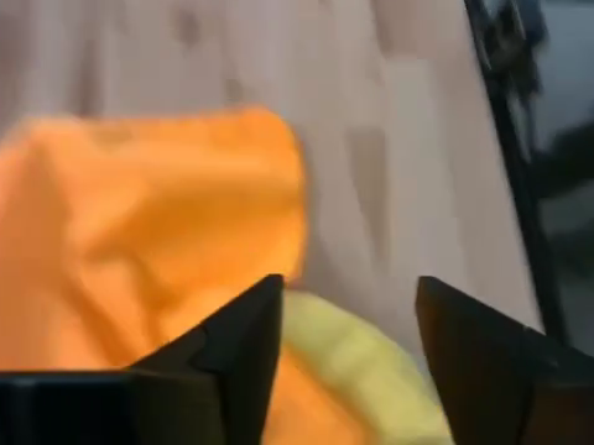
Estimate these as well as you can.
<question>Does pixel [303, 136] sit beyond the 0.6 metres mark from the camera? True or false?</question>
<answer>false</answer>
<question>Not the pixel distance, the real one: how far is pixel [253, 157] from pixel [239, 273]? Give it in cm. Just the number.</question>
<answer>8.7</answer>
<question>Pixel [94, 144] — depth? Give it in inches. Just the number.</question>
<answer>10.9</answer>
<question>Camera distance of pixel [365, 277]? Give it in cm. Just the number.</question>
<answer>29.4</answer>
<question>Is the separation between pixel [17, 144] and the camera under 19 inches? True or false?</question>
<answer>true</answer>
